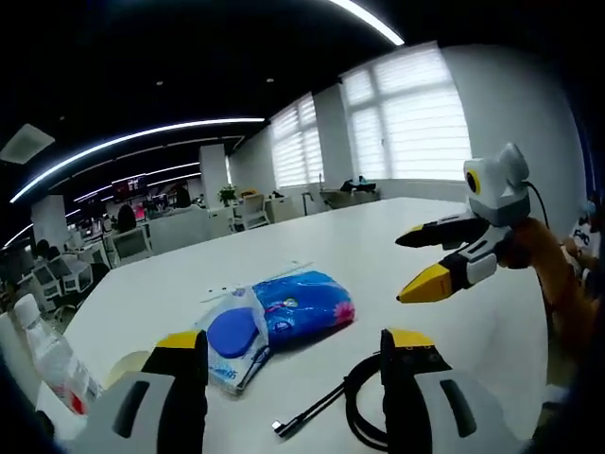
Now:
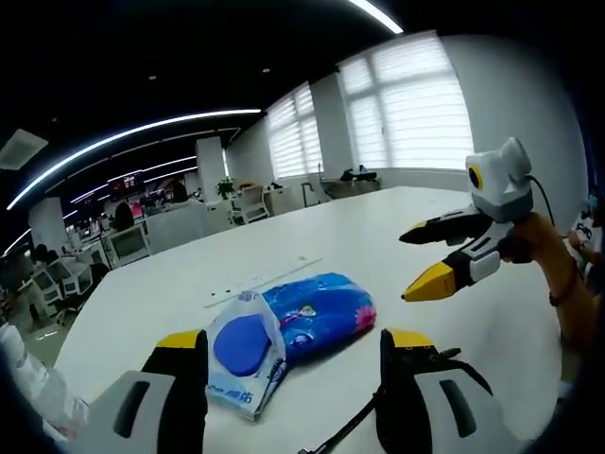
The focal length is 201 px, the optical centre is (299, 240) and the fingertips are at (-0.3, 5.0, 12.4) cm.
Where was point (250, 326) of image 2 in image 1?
[240, 317]
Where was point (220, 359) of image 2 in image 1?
[212, 344]
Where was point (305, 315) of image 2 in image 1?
[288, 306]
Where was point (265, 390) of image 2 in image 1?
[248, 369]
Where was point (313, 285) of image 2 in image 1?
[296, 281]
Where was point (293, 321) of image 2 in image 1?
[277, 311]
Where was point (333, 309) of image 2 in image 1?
[314, 303]
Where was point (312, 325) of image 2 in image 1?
[293, 315]
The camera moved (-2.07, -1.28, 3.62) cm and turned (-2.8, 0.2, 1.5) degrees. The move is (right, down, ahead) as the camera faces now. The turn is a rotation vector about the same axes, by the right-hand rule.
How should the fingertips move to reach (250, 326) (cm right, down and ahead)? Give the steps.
In image 1: (240, 317)
Lens distortion: small
Corrected for the turn = (240, 317) rotated by (2.8, -0.2, -1.5) degrees = (242, 307)
Disparity in y = 307 - 326 = -19 px
Pixels from centre = 307 - 240 = 67 px
Depth = (focal length × move down - pixels from centre × move ahead) / disparity = (201 × (-1.28) - 67 × 3.62) / (-19) = (-257.28 - 242.54) / (-19) = -499.82 / (-19) = 26.3 cm
Right of the camera ≈ -7.1 cm
Down from the camera ≈ 12.4 cm
Offset = (right, down, depth) - fingertips = (-7.1, 12.4, 26.3) - (-0.3, 5.0, 12.4) = (-6.8, 7.4, 13.9) cm
Would closing now pinch that exact spot? no
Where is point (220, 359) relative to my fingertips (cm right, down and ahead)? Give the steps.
In image 1: (212, 344)
Lens distortion: too large to triangulate
Estimated depth ≈ 20.1 cm
Right of the camera ≈ -9.7 cm
Down from the camera ≈ 14.7 cm
Offset = (right, down, depth) - fingertips = (-9.7, 14.7, 20.1) - (-0.3, 5.0, 12.4) = (-9.4, 9.7, 7.7) cm
Would closing now pinch that exact spot? no
